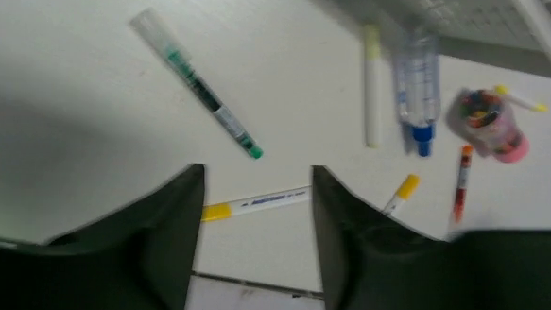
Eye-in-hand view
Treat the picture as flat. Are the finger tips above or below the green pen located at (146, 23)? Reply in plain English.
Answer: The finger tips appear below the green pen located at (146, 23) in the picture.
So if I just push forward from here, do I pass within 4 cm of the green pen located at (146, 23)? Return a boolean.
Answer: false
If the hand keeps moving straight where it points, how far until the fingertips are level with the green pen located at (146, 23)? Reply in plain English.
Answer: Only counting the approach direction, the green pen located at (146, 23) is forward of the fingertip plane by 123 mm.
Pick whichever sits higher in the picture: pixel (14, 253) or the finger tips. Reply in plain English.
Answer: The finger tips are higher in the picture.
